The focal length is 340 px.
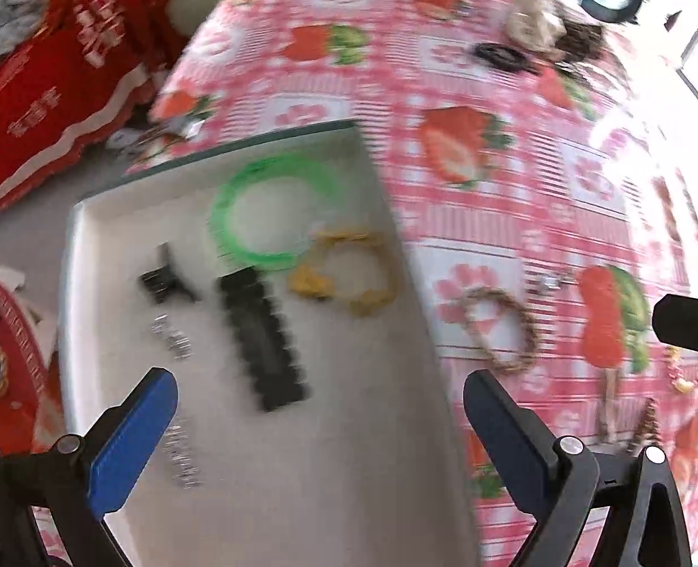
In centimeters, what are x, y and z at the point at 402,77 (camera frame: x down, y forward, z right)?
(-17.9, 26.1, 5.0)

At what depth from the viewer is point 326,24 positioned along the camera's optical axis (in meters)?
0.291

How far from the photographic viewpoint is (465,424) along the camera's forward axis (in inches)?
7.06

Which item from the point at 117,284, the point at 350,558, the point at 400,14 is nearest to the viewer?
the point at 350,558

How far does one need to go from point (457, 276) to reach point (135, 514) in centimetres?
25.7

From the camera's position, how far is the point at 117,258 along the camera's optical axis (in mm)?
201

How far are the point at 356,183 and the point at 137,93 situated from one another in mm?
859

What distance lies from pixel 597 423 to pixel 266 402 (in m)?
0.218

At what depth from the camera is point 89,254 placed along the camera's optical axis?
193 mm

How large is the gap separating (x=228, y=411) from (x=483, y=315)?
0.159 m

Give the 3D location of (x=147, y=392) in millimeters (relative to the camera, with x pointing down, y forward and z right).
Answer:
(33, 85, -58)

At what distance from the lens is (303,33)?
28.5 cm

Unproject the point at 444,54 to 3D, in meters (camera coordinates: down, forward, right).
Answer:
(-0.223, 0.276, 0.099)

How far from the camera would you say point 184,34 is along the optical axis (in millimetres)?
490

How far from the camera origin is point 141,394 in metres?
0.083

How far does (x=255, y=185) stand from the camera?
217 mm

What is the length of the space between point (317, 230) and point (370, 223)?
0.033m

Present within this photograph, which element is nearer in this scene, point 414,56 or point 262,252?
point 262,252

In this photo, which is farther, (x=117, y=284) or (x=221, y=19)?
(x=221, y=19)

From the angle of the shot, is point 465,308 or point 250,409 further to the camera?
point 465,308

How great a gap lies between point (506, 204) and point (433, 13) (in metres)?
0.273

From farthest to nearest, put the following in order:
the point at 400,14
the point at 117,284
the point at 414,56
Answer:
the point at 400,14 > the point at 414,56 > the point at 117,284

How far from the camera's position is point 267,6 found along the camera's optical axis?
308mm
